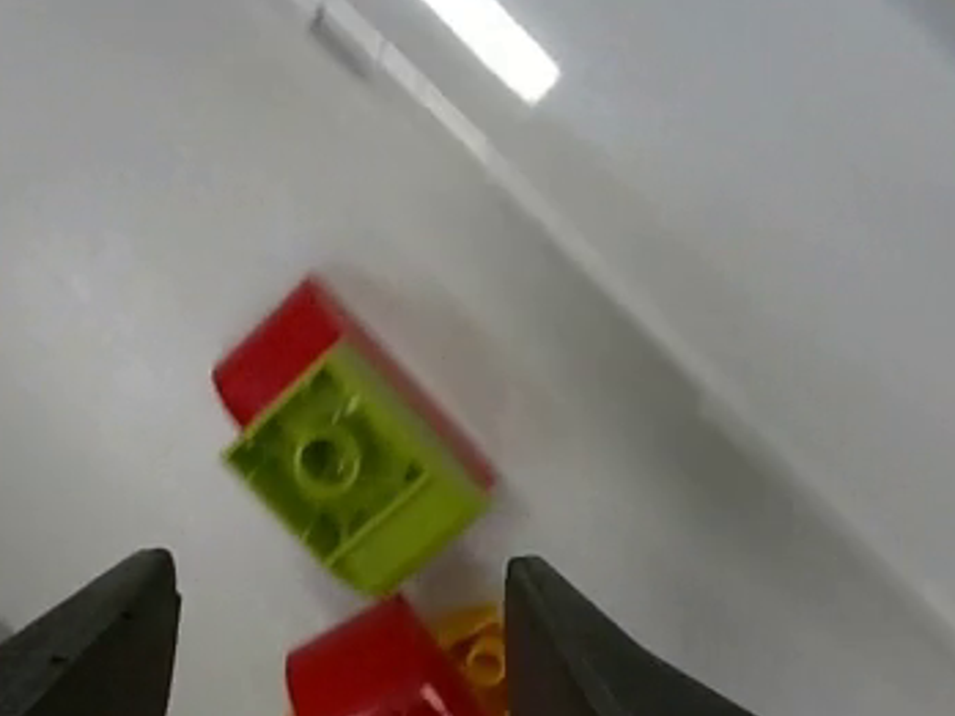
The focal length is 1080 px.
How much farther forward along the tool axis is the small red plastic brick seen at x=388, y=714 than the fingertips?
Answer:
Approx. 21 mm.
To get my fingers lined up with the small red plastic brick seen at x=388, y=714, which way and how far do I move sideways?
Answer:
8 mm to the right.
